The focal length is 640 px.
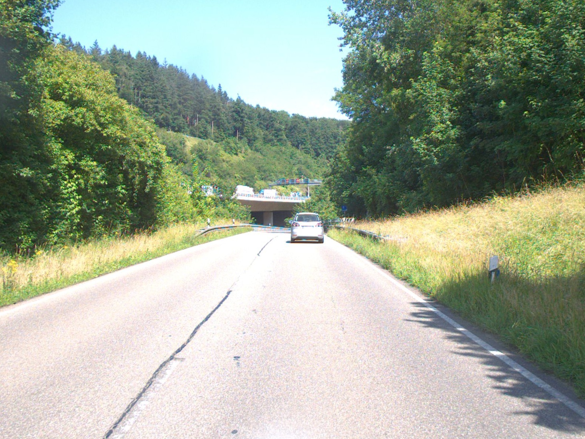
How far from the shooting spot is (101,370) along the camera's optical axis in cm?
639

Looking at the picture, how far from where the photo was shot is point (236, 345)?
7.53 m

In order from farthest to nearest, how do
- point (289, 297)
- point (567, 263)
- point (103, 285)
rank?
point (103, 285) > point (567, 263) > point (289, 297)

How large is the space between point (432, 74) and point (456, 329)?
30604 millimetres

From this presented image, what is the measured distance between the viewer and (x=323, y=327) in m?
8.61

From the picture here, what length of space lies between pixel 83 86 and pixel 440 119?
74.4 feet

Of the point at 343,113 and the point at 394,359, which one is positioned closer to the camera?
the point at 394,359

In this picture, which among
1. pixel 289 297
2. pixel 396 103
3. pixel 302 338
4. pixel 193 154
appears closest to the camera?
pixel 302 338

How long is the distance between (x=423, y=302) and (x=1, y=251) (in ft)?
34.9

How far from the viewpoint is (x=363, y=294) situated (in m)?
12.2

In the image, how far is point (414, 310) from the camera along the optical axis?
33.8ft

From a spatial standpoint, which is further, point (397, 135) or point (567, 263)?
point (397, 135)

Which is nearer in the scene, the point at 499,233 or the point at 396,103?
the point at 499,233

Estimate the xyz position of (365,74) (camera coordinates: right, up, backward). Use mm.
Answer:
(5870, 11096, -51122)

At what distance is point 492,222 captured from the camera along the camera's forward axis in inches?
785

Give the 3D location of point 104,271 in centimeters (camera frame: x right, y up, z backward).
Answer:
(-482, -126, -1659)

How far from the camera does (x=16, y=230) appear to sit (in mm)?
16240

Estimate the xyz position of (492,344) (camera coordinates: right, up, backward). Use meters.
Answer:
(2.39, -1.42, -7.64)

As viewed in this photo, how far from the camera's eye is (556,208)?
61.7 ft

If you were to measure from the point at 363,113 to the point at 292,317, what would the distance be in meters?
61.5

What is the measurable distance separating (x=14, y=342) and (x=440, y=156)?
3073 cm

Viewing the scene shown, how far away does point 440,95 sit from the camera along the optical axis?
3701 centimetres

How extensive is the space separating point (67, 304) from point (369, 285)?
608 centimetres
